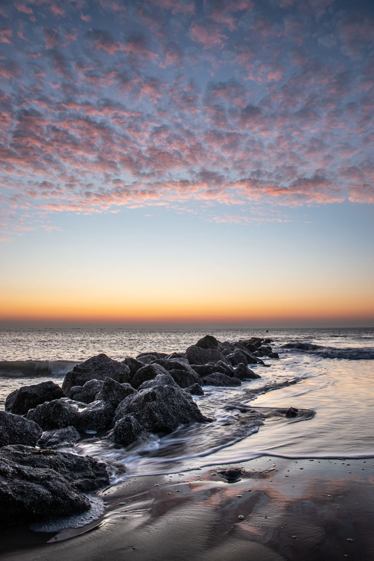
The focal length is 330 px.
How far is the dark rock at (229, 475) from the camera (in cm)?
360.0
